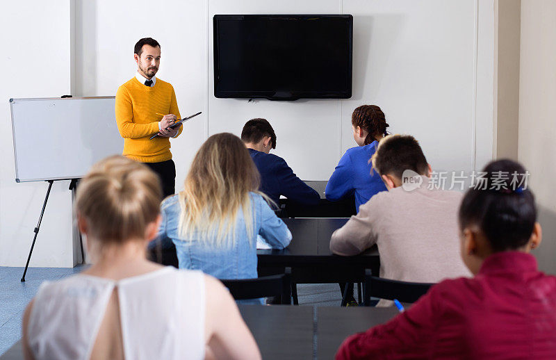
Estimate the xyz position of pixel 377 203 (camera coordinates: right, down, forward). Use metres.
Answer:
(0.36, 0.09, 2.05)

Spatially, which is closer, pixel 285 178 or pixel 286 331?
pixel 286 331

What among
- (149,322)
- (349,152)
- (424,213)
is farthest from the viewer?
(349,152)

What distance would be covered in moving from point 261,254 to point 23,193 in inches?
131

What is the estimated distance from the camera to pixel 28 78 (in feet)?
15.6

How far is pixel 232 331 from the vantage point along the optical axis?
3.67ft

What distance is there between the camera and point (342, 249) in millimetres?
2201

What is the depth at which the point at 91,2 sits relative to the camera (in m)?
4.94

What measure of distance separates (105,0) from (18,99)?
1.17m

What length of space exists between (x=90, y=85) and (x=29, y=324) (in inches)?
168

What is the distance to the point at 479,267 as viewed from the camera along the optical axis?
1.11 meters

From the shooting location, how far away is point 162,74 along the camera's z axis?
16.4ft

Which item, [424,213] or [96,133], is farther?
[96,133]

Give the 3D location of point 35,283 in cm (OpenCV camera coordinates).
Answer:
(-185, 79, 437)

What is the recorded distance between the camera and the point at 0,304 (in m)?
3.86

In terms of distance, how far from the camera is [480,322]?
99cm

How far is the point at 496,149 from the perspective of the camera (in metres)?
4.91

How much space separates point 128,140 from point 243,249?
99.4 inches

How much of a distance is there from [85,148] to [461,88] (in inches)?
127

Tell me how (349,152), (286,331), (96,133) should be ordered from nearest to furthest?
(286,331) < (349,152) < (96,133)

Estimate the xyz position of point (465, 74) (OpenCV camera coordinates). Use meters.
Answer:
(1.64, -0.92, 4.97)

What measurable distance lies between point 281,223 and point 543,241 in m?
2.75
